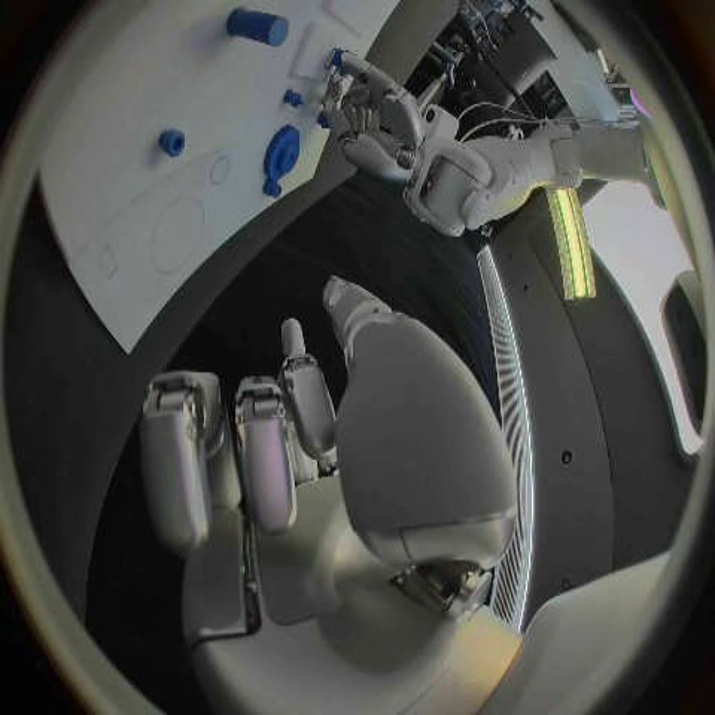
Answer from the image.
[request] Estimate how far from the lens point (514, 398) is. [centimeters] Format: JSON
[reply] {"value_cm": 130.5}
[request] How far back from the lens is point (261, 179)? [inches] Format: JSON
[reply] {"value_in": 8.3}
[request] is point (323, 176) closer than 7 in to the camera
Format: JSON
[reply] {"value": false}
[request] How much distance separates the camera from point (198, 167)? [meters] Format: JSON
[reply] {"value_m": 0.112}
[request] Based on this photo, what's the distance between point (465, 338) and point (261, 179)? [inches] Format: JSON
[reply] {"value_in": 62.3}
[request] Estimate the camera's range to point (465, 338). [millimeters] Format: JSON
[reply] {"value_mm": 1427}
